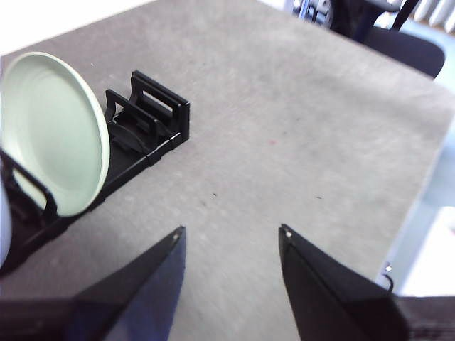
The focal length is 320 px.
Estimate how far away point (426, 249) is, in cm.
47.5
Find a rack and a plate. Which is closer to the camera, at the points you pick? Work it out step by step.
Rack: pixel (151, 126), depth ≈ 47.8 cm
Plate: pixel (54, 129), depth ≈ 41.1 cm
Depths: 41.1 < 47.8
Answer: plate
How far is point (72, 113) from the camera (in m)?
0.393
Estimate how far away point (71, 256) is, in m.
0.402
